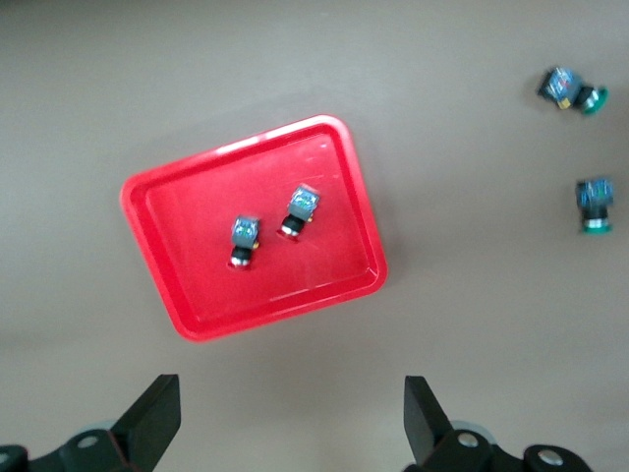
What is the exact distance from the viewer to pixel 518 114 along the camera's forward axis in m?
0.531

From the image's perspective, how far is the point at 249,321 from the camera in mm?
576

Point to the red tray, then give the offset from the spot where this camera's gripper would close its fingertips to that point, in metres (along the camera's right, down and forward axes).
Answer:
(324, 167), offset (0.021, -0.166, 0.383)

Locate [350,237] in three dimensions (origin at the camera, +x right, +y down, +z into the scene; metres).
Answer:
(0.049, -0.004, 0.571)

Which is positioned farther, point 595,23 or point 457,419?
point 457,419

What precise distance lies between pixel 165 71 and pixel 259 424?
572 mm

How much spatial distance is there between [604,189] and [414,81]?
0.308m

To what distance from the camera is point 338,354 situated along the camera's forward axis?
618 mm

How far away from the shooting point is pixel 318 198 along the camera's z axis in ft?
1.828

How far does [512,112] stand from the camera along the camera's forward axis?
1.738ft

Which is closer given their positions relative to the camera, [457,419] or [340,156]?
[340,156]

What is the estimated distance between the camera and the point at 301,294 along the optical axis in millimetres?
588

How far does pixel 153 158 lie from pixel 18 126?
193 millimetres

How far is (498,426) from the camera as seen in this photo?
2.132 ft

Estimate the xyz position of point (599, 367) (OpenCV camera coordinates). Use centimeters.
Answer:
(46.5, 21.0, 62.4)

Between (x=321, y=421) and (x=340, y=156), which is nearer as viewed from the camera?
(x=340, y=156)

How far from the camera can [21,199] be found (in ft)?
1.827

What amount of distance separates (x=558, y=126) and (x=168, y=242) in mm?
591
